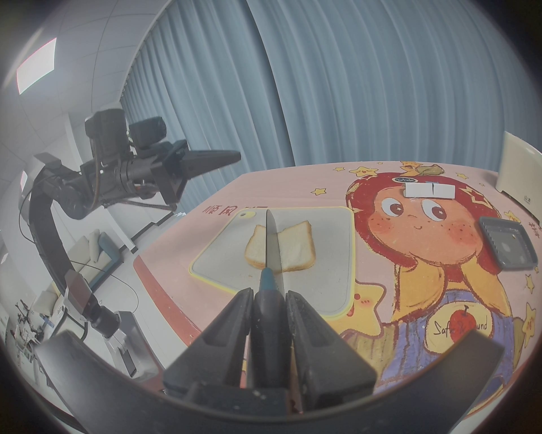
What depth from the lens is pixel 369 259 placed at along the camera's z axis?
15.8 cm

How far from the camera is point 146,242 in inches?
89.50

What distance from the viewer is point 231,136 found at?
1201 millimetres

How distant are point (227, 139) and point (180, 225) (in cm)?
112.7

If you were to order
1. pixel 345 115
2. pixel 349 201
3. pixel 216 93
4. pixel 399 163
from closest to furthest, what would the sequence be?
pixel 349 201 → pixel 399 163 → pixel 345 115 → pixel 216 93

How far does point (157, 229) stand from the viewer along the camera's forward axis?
2.615 meters

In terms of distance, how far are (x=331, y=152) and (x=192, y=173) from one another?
97.3 cm

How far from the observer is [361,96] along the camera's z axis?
60.4 cm

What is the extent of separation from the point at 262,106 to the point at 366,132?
0.709m

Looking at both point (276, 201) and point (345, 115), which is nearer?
point (276, 201)

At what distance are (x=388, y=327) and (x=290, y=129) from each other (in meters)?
1.046

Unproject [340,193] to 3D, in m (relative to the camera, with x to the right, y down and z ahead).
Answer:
(0.152, -0.052, 0.303)

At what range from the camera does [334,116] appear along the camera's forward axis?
77.3 cm

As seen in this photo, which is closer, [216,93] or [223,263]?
[223,263]

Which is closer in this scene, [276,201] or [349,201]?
[349,201]

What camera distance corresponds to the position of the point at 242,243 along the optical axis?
0.825ft

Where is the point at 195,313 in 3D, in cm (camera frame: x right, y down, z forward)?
(-10.0, 12.5, 15.8)

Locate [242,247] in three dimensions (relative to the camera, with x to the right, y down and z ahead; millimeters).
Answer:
(-50, 50, 243)

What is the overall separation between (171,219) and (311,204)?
3.310m

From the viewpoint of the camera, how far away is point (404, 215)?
0.192m

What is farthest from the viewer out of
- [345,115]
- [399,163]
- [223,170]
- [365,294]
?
[223,170]

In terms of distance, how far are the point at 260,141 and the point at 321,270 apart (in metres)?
1.125

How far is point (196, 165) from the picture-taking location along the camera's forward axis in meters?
0.160
